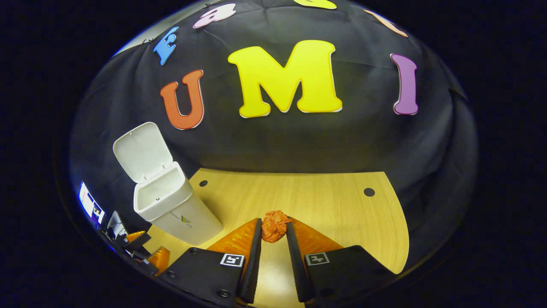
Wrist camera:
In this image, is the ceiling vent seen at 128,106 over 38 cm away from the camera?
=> I can't find the ceiling vent in this picture.
What's the spatial distance between the point at 304,193 and the point at 204,161? (Unit: cm)
=> About 54.9 cm, straight-line.
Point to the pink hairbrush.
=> I can't answer that: there isn't a pink hairbrush in the photo.
Locate a light wood-grain worktop and estimate the distance from the camera (cm).
=> 324,205, 48.1 cm
